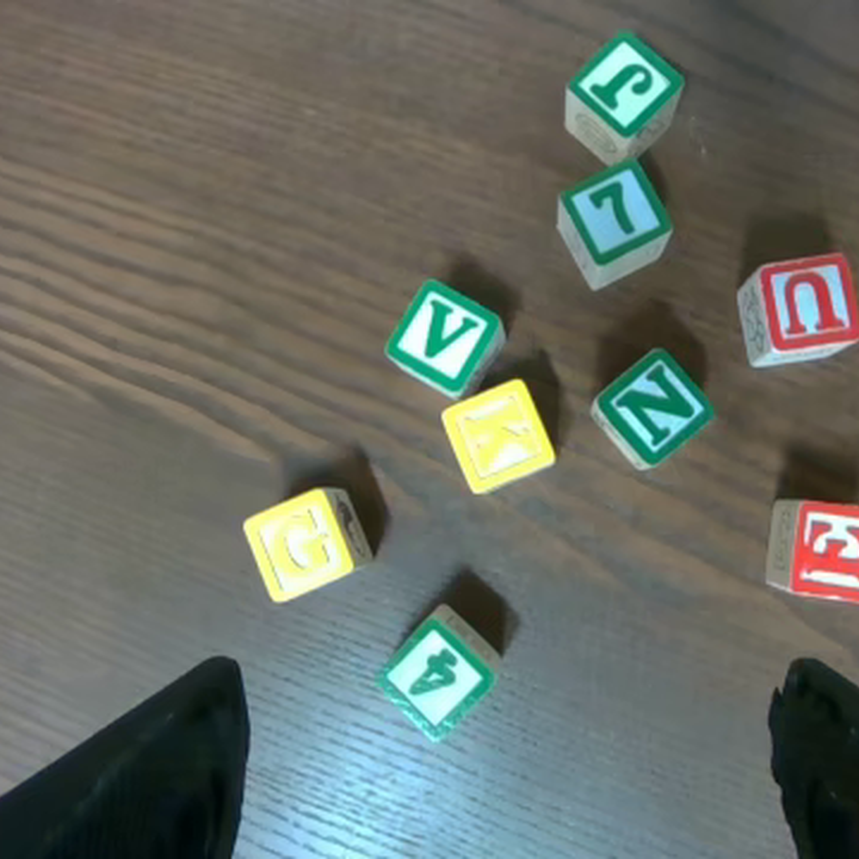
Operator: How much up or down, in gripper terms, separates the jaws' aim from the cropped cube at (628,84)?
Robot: Up by 6.2 centimeters
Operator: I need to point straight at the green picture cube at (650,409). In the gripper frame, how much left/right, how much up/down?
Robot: Right by 4.8 centimeters, then down by 3.4 centimeters
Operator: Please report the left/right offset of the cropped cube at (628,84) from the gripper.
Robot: Right by 4.3 centimeters
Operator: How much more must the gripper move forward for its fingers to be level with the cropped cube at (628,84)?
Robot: 22.1 centimeters
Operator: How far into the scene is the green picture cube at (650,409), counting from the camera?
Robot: 25.5 centimeters
